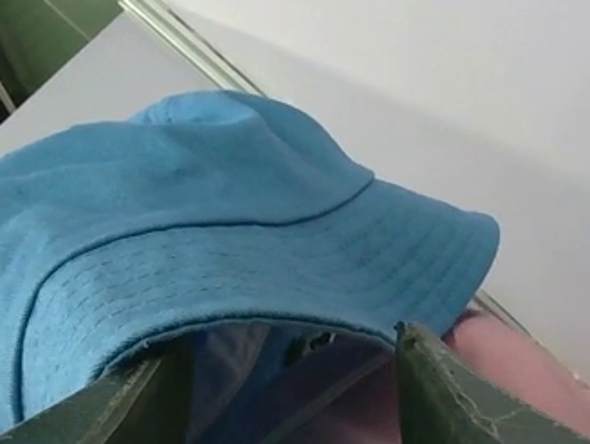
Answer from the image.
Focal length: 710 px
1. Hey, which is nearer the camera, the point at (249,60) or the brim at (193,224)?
The brim at (193,224) is nearer.
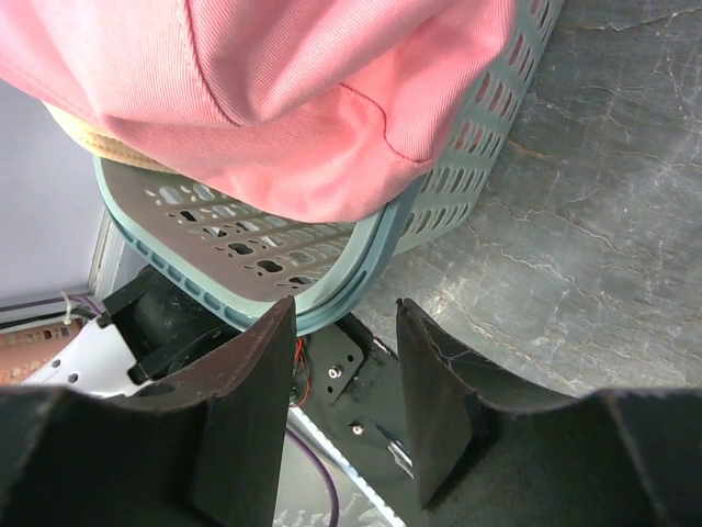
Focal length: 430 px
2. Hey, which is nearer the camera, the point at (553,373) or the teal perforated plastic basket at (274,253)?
The teal perforated plastic basket at (274,253) is nearer.
